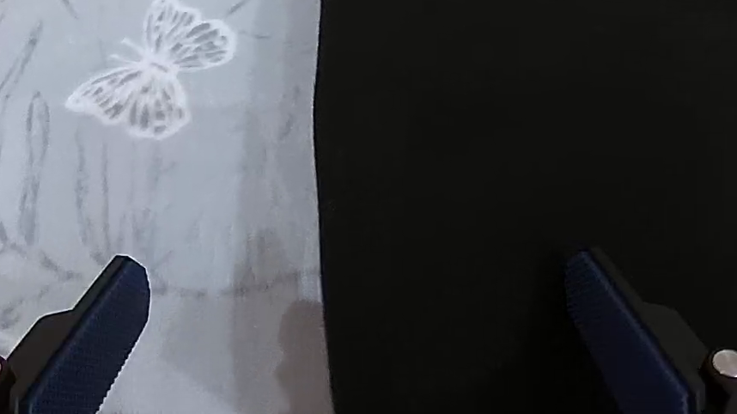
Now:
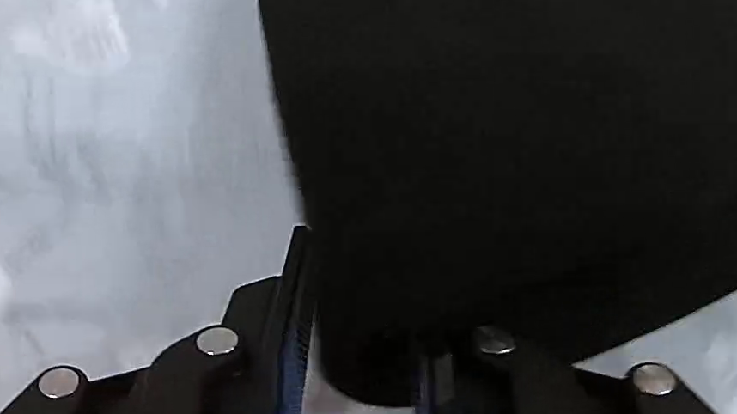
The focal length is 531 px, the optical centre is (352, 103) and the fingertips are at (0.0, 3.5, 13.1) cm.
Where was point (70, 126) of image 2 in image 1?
[125, 204]
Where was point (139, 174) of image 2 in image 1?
[196, 268]
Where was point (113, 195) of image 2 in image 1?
[169, 290]
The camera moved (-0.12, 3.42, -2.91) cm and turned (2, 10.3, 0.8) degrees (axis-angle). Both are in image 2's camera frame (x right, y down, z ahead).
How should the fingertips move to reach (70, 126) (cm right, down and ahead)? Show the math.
In image 1: (125, 204)
Lens distortion: significant, but it mostly cancels in the depth
With the camera's turn undone = (125, 204) rotated by (-2, -10.3, -0.8) degrees = (1, 239)
Shift in y = 239 − 126 = 113 px
Pixels from centre = 239 − 103 = 136 px
Depth = (focal length × move down − pixels from centre × move ahead) / shift = (531 × 3.42 − 136 × (-2.91)) / 113 = (1816.02 − (-395.76)) / 113 = 2211.78 / 113 = 19.6 cm
Right of the camera ≈ -11.6 cm
Down from the camera ≈ 1.0 cm
From the fingertips = (right, down, depth) − fingertips = (-11.6, 1.0, 19.6) − (0.0, 3.5, 13.1) = (-11.6, -2.5, 6.5) cm
Between the fingers? no
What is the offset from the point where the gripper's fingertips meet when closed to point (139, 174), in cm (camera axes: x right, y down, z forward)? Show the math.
In image 1: (196, 268)
Lens distortion: significant, but it mostly cancels in the depth
With the camera's turn undone = (196, 268) rotated by (-2, -10.3, -0.8) degrees = (85, 305)
Shift in y = 305 − 174 = 131 px
Pixels from centre = 305 − 103 = 202 px
Depth = (focal length × move down − pixels from centre × move ahead) / shift = (531 × 3.42 − 202 × (-2.91)) / 131 = (1816.02 − (-587.82)) / 131 = 2403.84 / 131 = 18.3 cm
Right of the camera ≈ -7.9 cm
Down from the camera ≈ 2.7 cm
From the fingertips = (right, down, depth) − fingertips = (-7.9, 2.7, 18.3) − (0.0, 3.5, 13.1) = (-7.9, -0.8, 5.2) cm
Between the fingers? no
